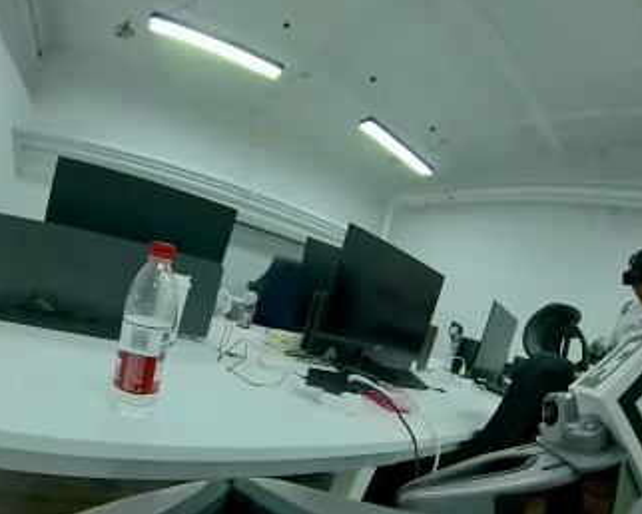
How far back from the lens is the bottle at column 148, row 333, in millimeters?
304 mm

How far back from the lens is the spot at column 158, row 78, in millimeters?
3212 mm

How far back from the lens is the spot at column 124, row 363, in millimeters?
292 mm

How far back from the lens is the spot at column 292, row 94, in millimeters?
3886 mm

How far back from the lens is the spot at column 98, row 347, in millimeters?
500 mm

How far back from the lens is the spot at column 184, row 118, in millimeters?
3427 mm

